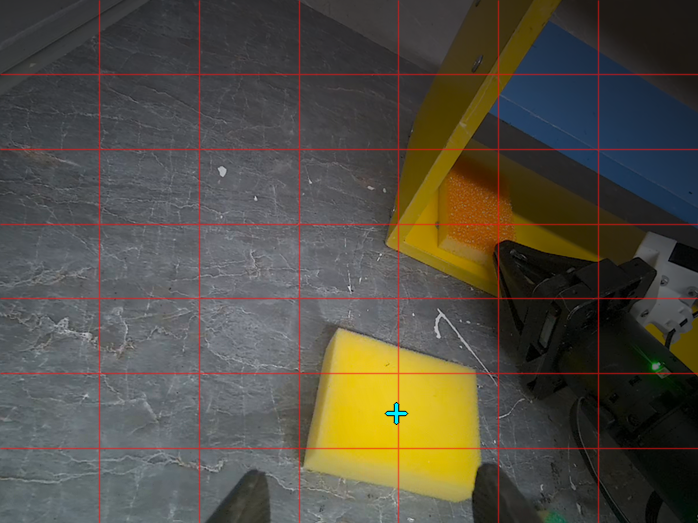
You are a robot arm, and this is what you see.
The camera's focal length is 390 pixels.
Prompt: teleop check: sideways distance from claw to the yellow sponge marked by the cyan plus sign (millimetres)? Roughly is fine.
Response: right 16

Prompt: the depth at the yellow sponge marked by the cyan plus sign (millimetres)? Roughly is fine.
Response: 222

